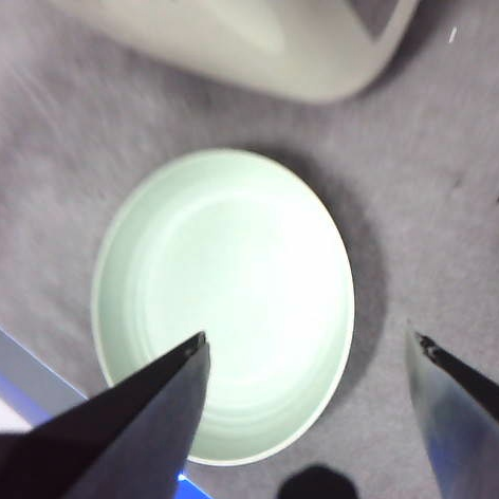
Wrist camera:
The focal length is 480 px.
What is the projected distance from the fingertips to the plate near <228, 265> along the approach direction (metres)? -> 0.190 metres
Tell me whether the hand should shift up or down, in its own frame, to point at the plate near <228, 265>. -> down
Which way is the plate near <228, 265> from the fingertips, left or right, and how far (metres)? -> 0.056 metres to the left
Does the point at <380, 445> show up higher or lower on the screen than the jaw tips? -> lower
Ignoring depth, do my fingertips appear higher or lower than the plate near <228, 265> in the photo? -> lower
